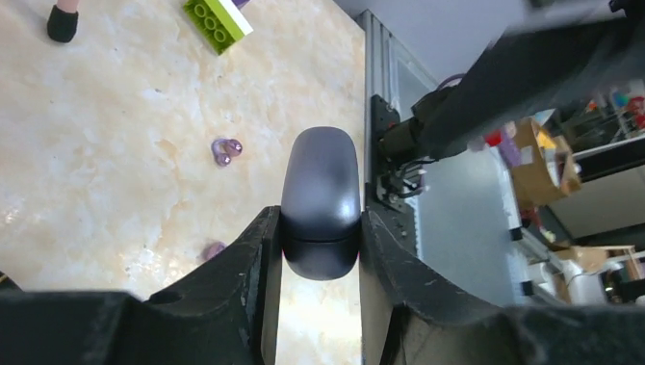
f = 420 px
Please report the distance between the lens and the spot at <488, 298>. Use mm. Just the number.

756

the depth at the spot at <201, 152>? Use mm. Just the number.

396

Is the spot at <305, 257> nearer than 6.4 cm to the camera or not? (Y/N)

N.

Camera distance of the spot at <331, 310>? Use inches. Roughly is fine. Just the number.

18

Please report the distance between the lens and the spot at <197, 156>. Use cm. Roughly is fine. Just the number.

39

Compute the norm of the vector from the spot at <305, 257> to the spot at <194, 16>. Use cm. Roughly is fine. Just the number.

40

